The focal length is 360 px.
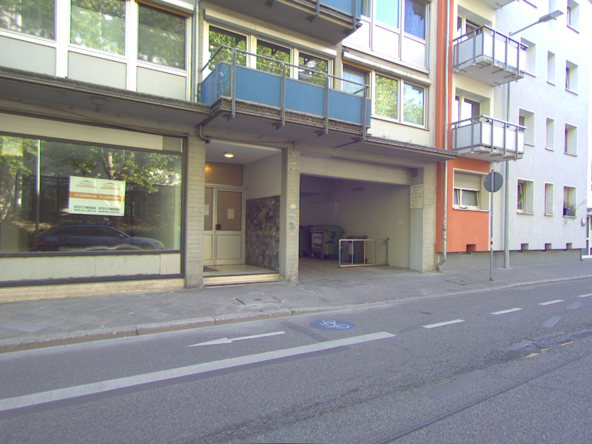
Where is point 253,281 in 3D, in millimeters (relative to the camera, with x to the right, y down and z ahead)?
(-1063, 1411, 8948)

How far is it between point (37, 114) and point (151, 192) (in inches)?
179

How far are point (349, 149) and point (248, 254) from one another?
4367 millimetres

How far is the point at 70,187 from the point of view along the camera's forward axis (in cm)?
700

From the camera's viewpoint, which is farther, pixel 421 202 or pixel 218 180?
pixel 421 202

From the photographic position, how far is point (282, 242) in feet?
31.1

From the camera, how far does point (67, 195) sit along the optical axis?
694cm

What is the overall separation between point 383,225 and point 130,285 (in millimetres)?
9353

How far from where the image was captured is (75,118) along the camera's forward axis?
7008 mm

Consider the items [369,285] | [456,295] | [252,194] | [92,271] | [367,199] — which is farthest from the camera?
[367,199]

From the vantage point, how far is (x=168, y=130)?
7.93 m

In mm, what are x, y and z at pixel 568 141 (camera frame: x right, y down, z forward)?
(12897, -3642, 17681)

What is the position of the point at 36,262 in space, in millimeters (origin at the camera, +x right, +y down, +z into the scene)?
(-4888, 727, 6704)

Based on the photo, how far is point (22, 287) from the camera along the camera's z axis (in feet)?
21.4

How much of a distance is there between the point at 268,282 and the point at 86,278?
3.92 m

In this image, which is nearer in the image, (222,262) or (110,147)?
(110,147)

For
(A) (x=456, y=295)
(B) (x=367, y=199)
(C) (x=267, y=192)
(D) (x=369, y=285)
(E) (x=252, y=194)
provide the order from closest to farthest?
(A) (x=456, y=295) < (D) (x=369, y=285) < (C) (x=267, y=192) < (E) (x=252, y=194) < (B) (x=367, y=199)

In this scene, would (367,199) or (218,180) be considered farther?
(367,199)

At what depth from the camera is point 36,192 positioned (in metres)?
17.3

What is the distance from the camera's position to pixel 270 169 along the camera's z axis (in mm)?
9995

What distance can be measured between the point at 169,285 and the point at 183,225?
1332 millimetres

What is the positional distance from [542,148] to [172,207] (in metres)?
15.7

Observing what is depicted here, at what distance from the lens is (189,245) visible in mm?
8113
